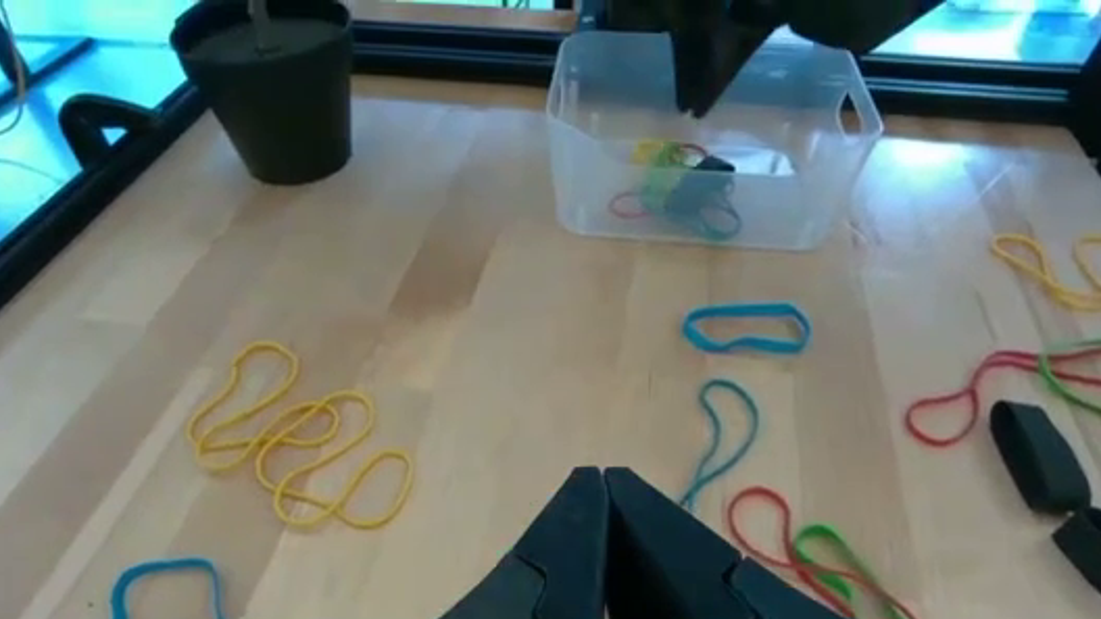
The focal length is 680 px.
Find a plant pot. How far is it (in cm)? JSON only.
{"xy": [274, 84], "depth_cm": 43.4}
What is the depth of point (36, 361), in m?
0.39
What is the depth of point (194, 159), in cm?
52.8
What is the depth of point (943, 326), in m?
0.39
